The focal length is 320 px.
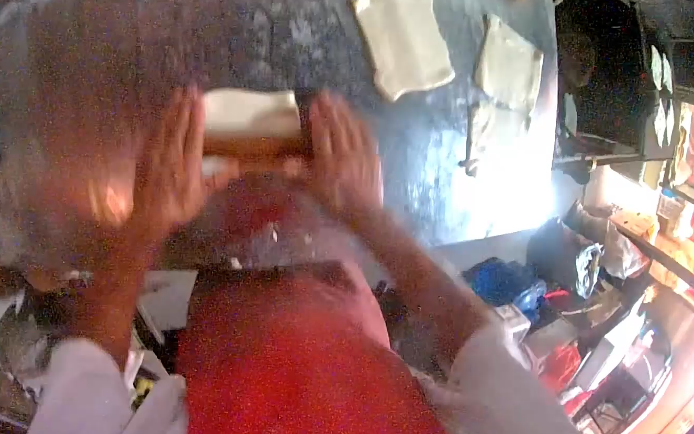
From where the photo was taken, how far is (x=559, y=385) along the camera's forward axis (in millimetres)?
1078

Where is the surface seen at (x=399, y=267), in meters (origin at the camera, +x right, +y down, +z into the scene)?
(0.067, 0.064, 0.404)

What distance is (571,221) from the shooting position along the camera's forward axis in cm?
176.2

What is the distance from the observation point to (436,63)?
43.8 cm

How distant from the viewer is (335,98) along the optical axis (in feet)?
1.33

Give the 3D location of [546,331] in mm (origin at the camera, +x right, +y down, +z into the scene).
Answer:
(1071, 610, 1375)

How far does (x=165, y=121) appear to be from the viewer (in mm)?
327

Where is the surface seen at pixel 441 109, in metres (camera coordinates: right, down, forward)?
(0.155, -0.164, 0.475)

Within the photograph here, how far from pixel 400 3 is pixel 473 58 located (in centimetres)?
15.1

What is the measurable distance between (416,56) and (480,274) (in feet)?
5.20

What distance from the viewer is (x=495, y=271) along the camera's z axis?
174.3 centimetres

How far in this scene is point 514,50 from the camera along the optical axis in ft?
1.54

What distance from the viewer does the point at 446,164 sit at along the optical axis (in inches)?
20.20

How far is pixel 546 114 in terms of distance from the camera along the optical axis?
1.795 feet
